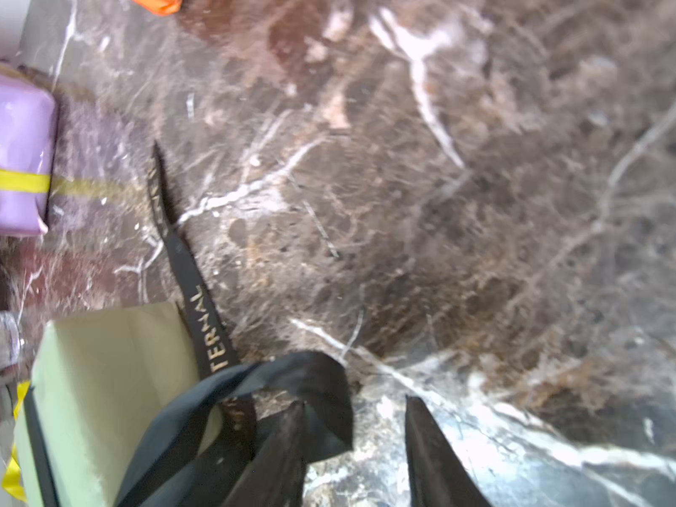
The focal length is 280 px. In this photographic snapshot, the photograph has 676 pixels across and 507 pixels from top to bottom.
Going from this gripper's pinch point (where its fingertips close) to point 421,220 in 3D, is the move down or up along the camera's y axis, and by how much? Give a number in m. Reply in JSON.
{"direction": "up", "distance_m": 0.062}

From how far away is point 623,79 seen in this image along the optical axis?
0.08 m

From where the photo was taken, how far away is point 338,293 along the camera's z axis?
0.14 metres

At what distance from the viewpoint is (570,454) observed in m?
0.09

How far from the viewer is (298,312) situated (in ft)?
0.49

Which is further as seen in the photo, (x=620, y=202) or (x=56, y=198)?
(x=56, y=198)

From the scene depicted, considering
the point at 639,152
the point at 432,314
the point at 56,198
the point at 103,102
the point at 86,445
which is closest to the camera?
the point at 639,152

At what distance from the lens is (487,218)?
99 millimetres

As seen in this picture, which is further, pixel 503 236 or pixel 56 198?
pixel 56 198

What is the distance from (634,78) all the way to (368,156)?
86mm

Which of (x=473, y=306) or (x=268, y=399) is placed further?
(x=268, y=399)

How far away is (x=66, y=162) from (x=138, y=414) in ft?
0.87

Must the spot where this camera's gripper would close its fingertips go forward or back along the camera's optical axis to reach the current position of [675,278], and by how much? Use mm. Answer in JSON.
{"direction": "back", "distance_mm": 21}

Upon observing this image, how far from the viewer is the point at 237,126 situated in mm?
163

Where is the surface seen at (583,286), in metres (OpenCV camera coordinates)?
(0.078, 0.010, 0.085)

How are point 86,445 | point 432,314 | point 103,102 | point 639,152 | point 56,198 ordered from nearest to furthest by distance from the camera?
point 639,152 < point 432,314 < point 86,445 < point 103,102 < point 56,198

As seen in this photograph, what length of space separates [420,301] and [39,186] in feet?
1.30

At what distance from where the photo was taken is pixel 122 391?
0.504 ft

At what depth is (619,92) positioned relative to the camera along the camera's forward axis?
3.06 inches

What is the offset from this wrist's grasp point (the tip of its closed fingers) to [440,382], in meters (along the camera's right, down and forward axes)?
(0.034, -0.002, 0.016)

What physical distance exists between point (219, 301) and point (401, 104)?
0.483 ft

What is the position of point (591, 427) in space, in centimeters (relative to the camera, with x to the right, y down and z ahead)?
(8.2, 5.2, 8.7)

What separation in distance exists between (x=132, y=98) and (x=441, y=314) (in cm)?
25.7

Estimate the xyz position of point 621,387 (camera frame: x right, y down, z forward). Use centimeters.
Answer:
(8.7, 3.8, 8.2)

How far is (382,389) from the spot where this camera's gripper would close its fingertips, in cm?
3.4

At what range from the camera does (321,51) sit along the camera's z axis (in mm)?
131

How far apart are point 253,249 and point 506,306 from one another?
0.418ft
